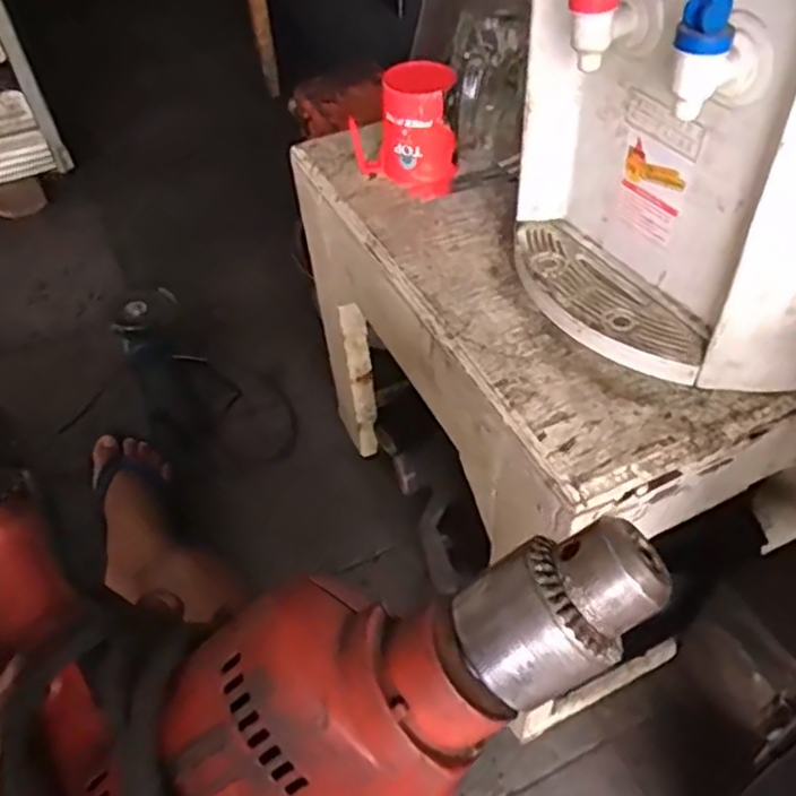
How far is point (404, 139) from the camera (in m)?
0.60
